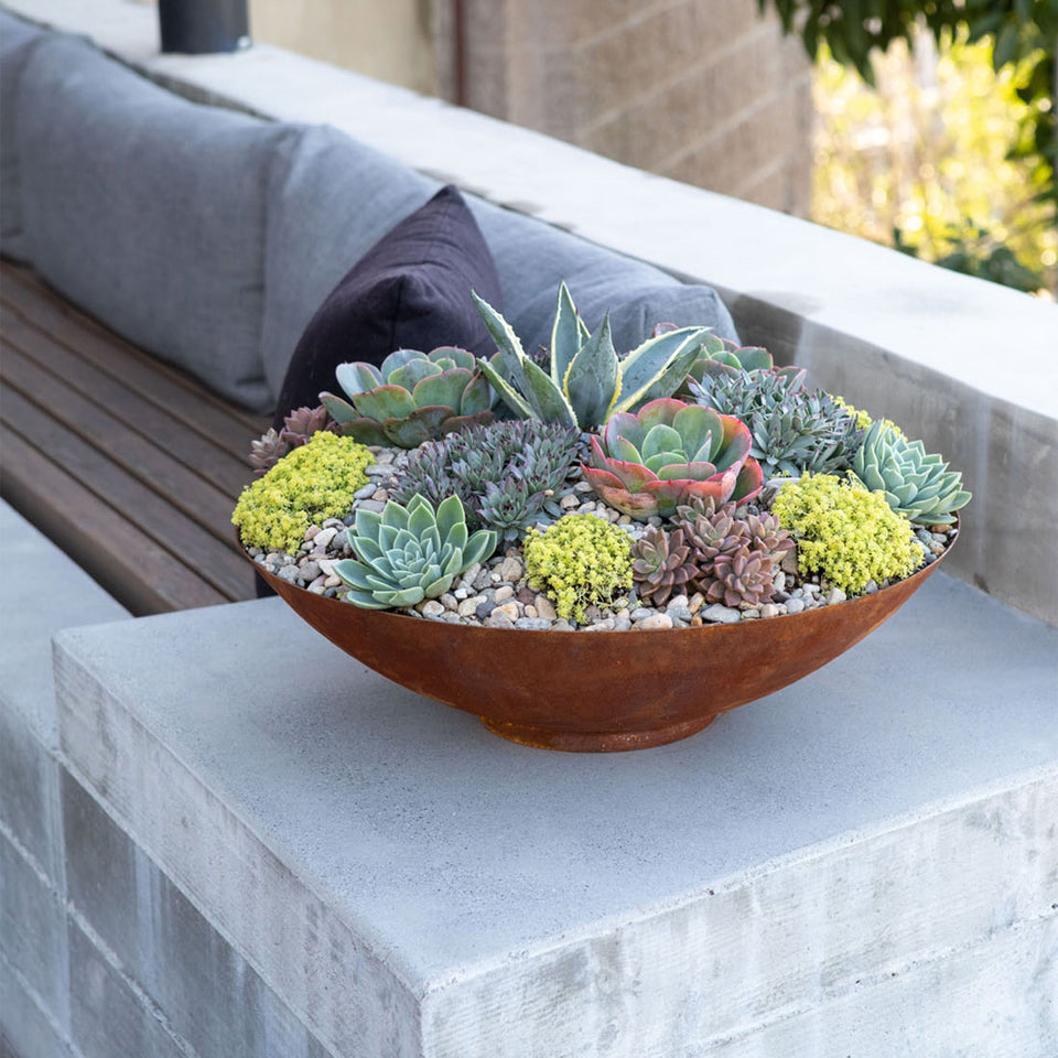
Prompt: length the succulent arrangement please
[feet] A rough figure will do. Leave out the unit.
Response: 2

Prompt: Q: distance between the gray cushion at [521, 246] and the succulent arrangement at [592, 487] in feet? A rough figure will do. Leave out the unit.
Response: 3

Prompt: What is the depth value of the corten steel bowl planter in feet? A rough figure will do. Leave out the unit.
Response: 7

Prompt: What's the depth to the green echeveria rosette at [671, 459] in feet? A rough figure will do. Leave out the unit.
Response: 7

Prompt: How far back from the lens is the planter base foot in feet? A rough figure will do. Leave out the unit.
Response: 8

